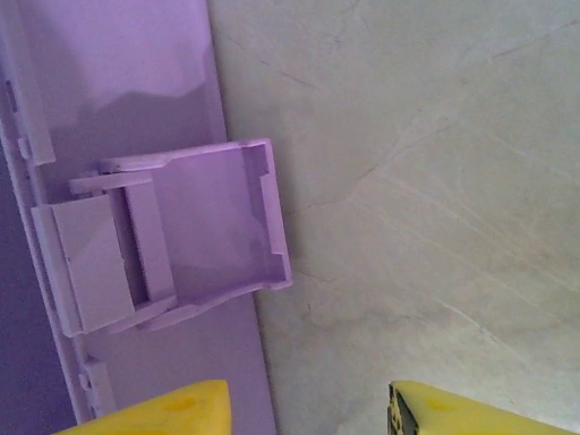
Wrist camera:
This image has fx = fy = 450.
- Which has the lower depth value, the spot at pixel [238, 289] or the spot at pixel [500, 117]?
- The spot at pixel [500, 117]
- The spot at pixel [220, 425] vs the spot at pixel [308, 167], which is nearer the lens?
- The spot at pixel [220, 425]
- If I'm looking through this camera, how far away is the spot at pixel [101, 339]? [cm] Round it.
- Approximately 12 centimetres
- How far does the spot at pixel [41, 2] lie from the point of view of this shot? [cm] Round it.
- Approximately 11 centimetres
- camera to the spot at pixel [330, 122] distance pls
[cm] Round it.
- Approximately 13 centimetres
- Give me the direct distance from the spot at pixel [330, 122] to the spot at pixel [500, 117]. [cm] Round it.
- Approximately 5 centimetres
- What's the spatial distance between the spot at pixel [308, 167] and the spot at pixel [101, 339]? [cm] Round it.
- Approximately 8 centimetres
